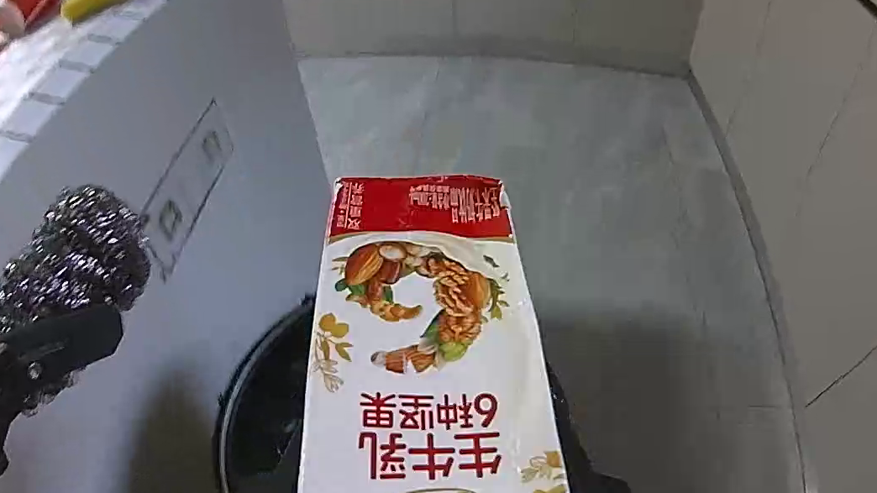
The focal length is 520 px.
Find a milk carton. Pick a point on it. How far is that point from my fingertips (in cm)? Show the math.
Where the fingertips would meet: at (435, 441), depth: about 12.9 cm
Milk carton: at (431, 376), depth: about 10.3 cm
Forward = object depth - fingertip depth = 10.3 - 12.9 = -2.6 cm
Right of the fingertips: about -0.1 cm
Down from the fingertips: about -2.1 cm
Straight-line distance = sqrt(forward^2 + right^2 + down^2) = sqrt((-2.6)^2 + (-0.1)^2 + (-2.1)^2) = 3.3 cm
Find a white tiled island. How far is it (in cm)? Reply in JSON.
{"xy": [32, 124], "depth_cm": 24.4}
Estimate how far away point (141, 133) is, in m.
0.37
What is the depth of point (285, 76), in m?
0.66
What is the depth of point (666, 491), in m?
0.88
